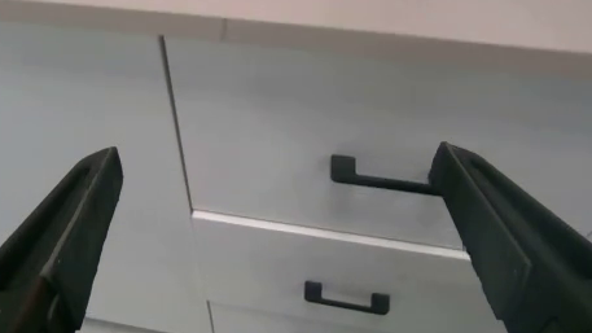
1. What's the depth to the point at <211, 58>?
0.295 meters or so.
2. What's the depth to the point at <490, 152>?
0.346 meters or so.
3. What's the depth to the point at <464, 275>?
0.480 meters or so.
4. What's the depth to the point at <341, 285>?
0.527 meters or so.
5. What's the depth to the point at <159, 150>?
0.377 meters or so.
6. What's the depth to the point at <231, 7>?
0.266 meters or so.
